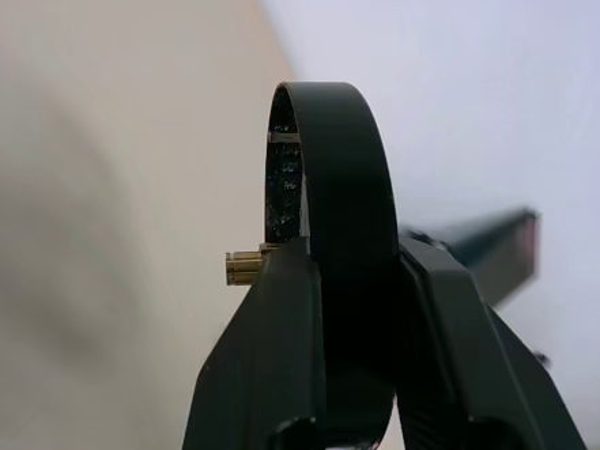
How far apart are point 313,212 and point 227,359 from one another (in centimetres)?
2.6

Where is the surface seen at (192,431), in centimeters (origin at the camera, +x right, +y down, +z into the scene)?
(-1.2, 2.3, 6.1)

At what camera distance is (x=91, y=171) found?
0.210 meters

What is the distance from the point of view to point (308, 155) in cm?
8.5

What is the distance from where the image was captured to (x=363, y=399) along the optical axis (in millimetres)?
86

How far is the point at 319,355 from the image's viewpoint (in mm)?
64

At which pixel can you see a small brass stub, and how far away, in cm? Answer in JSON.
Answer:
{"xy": [240, 269], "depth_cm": 11.4}

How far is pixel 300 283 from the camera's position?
72mm

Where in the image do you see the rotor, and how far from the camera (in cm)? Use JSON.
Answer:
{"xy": [325, 195], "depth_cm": 8.2}

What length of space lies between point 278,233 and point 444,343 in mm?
125

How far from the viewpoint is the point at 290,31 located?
0.552 metres

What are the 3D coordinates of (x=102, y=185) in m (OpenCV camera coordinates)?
(-0.079, -0.016, 0.214)

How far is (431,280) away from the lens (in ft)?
0.234

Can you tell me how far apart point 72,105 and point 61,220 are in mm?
53

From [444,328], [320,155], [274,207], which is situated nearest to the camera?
[444,328]

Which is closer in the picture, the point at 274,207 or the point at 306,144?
the point at 306,144

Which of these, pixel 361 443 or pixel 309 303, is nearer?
pixel 309 303

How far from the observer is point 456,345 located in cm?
6.3
